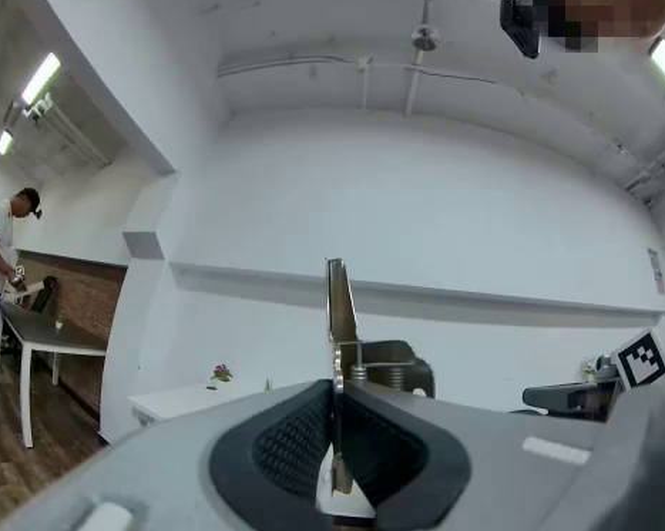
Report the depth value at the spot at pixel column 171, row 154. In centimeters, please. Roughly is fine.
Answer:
The depth is 128cm.
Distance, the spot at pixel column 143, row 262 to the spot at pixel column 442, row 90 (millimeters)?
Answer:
Around 2742mm.
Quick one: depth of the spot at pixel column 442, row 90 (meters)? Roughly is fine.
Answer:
Depth: 1.43m.
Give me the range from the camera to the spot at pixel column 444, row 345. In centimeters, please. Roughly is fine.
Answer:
Looks like 116cm.
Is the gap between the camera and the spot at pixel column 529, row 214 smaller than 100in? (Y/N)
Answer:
Y
